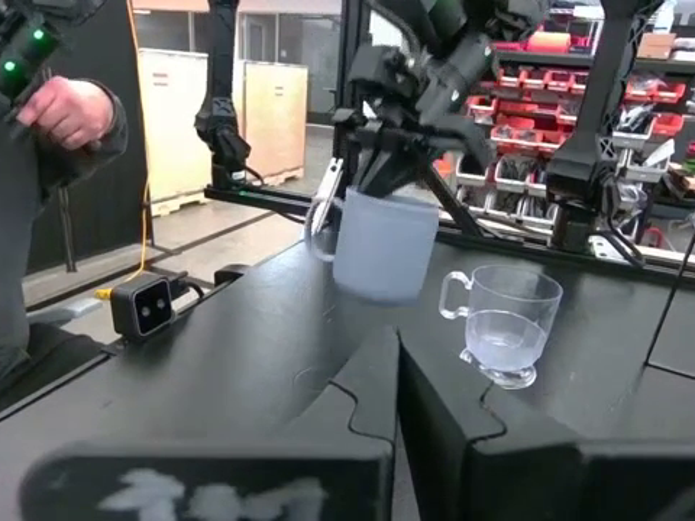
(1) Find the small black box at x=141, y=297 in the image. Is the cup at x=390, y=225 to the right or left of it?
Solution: right
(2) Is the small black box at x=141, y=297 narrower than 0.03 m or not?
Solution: no
